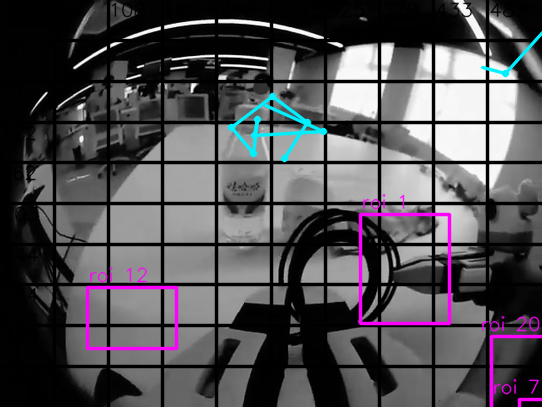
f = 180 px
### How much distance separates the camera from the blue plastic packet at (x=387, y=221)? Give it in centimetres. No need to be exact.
34 cm

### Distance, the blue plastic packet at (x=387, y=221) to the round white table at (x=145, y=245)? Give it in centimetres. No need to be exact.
44 cm

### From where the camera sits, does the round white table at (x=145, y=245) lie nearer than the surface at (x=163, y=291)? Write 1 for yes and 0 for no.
0

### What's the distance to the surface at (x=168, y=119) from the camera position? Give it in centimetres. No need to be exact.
183 cm

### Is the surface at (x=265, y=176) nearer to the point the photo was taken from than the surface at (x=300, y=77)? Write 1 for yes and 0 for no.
1

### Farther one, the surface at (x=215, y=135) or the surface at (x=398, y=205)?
the surface at (x=215, y=135)

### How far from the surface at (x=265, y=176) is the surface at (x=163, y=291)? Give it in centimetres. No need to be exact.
18 cm

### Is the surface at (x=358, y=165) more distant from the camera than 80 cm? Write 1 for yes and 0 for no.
0

